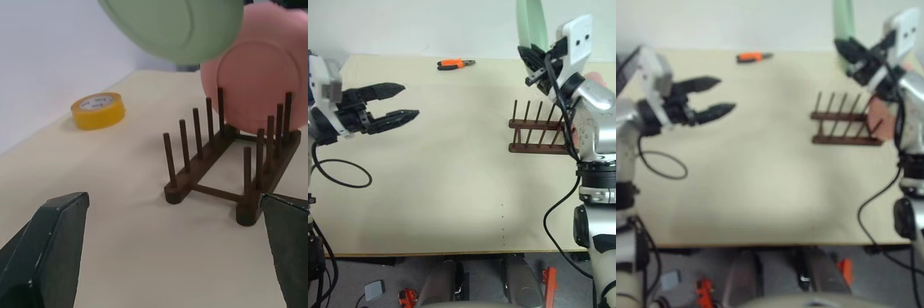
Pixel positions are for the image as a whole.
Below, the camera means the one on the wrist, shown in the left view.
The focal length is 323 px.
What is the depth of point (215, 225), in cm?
35.7
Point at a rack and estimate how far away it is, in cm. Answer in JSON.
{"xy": [231, 162], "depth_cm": 45.5}
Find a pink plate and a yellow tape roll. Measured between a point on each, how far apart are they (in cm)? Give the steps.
Pink plate: pixel (281, 69), depth ~ 38.9 cm
Yellow tape roll: pixel (97, 111), depth ~ 60.6 cm
Difference in the image plane ~ 25.9 cm
Depth difference = 60.6 - 38.9 = 21.7 cm
Distance = sqrt(difference in the image plane**2 + depth difference**2) = sqrt(25.9**2 + 21.7**2) = 33.8 cm
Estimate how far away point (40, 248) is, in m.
0.066
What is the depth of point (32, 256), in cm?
6.5
